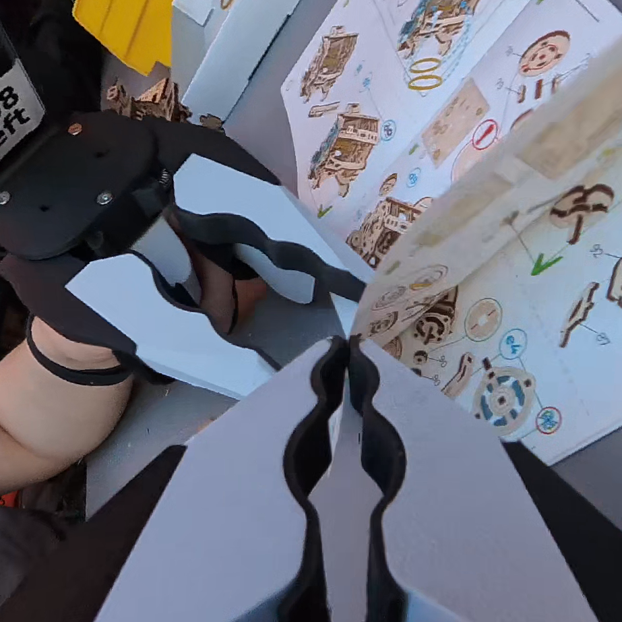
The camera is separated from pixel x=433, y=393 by 107 mm.
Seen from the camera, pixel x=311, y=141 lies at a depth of 314 mm.
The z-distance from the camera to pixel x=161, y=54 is 594 mm.
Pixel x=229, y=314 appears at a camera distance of 286 mm.
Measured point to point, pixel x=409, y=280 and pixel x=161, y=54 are 530 mm apart.
